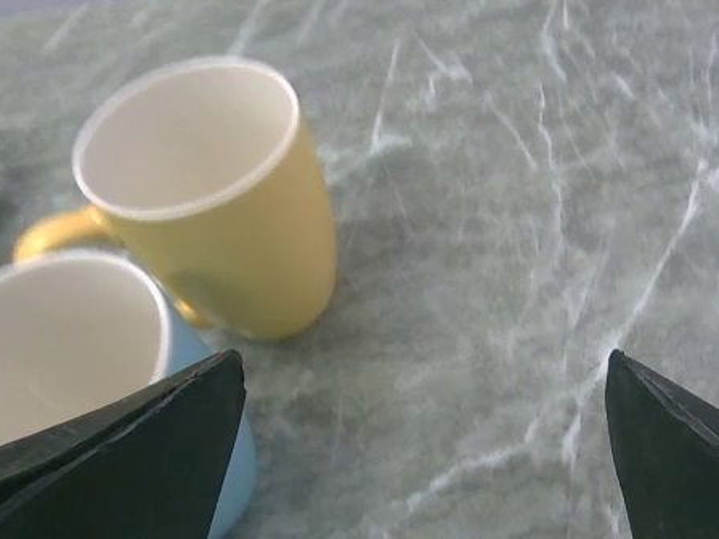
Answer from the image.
- Scanning the photo from right to left, which object comes up first: the mug at (x=50, y=339) or the yellow cup at (x=199, y=174)?
- The yellow cup.
- If the yellow cup at (x=199, y=174) is to end up where the mug at (x=50, y=339) is now, must it go right or left in the camera view?
- Left.
